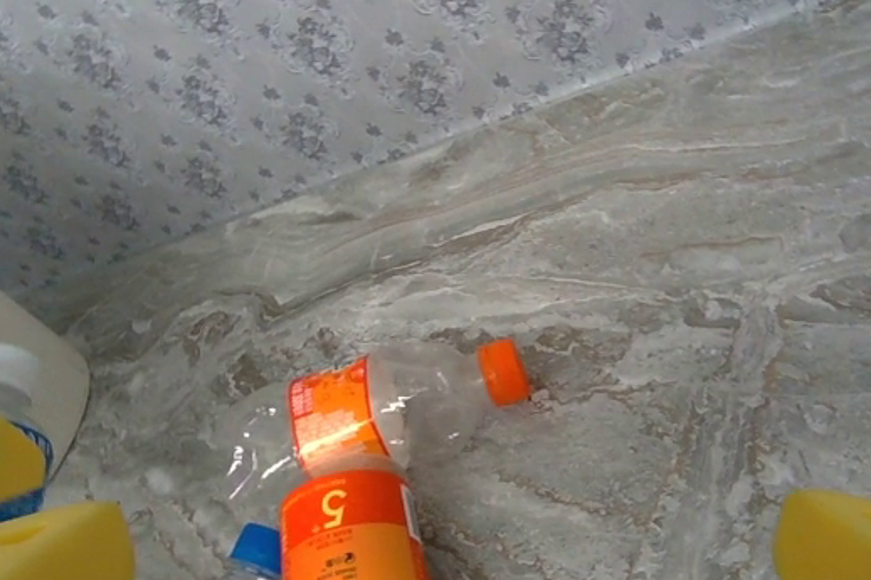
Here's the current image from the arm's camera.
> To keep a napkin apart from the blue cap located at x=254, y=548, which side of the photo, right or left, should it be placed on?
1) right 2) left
1
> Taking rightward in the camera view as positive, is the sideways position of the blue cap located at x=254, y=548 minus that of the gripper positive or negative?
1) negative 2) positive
1
